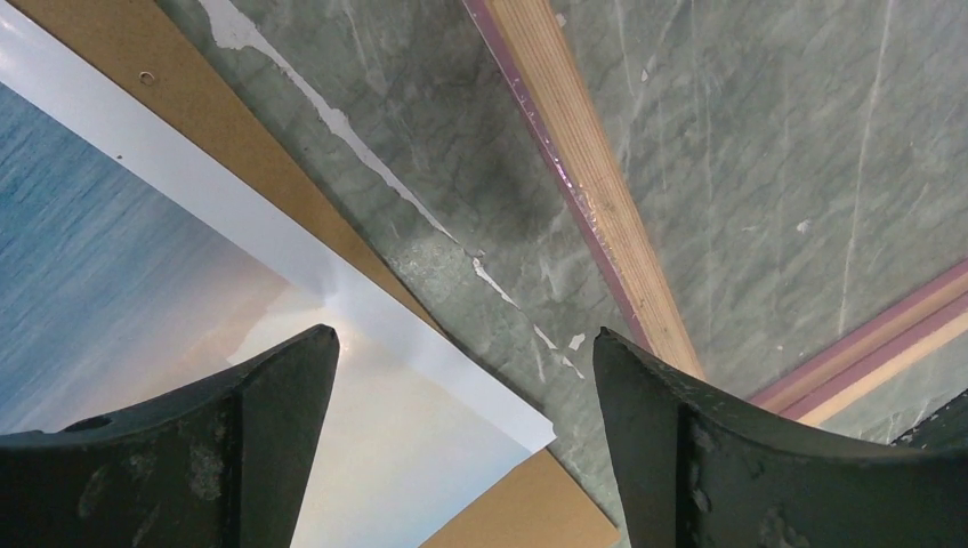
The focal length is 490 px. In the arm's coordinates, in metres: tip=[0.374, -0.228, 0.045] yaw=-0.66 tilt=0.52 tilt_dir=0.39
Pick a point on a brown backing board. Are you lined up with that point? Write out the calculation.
Brown backing board: at (119, 33)
Spot straight below the gripper: (440, 287)
Gap right in the image: about -0.078 m
Gap up in the image: about 0.083 m
Image right, in the arm's axes = (cos(yaw), sin(yaw)) = (cos(-0.66), sin(-0.66)) = (0.790, -0.613)
Image up, in the arm's axes = (-sin(yaw), cos(yaw)) = (0.613, 0.790)
Move = gap right * image right + gap up * image up = -0.078 * (0.790, -0.613) + 0.083 * (0.613, 0.790) = (-0.011, 0.113) m
Goal = tip + move = (0.374, -0.228) + (-0.011, 0.113) = (0.363, -0.115) m
Distance to move = sqrt((-0.011)^2 + 0.113^2) = 0.114 m
Lined up (within 0.02 m)? 0.114 >= 0.02, so no
